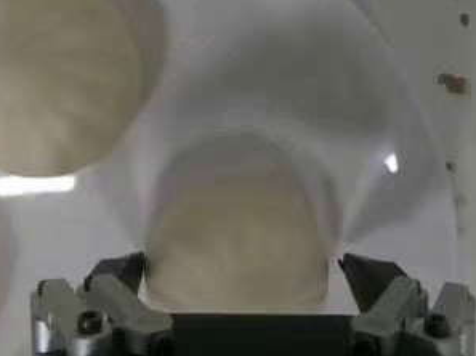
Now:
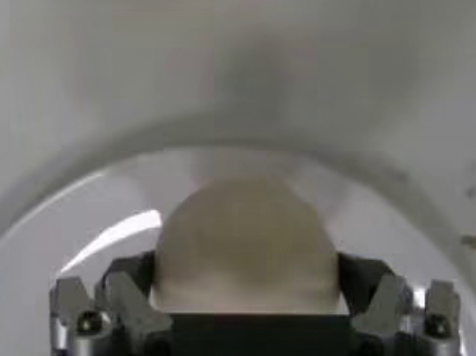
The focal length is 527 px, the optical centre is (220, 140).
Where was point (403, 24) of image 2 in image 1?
out of view
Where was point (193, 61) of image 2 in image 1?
out of view
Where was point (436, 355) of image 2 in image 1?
on the gripper
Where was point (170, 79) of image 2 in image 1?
out of view
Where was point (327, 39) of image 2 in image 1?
out of view
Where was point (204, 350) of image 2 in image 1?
on the gripper
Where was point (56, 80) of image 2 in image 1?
out of view
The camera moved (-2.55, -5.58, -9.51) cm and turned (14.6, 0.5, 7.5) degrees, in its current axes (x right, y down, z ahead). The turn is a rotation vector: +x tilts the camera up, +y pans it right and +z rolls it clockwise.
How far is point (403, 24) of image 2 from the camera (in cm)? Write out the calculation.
Match in image 1: out of view, so can't triangulate
Depth ≈ 35.9 cm
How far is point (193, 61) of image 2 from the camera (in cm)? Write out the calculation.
Match in image 1: out of view, so can't triangulate
Depth ≈ 34.3 cm
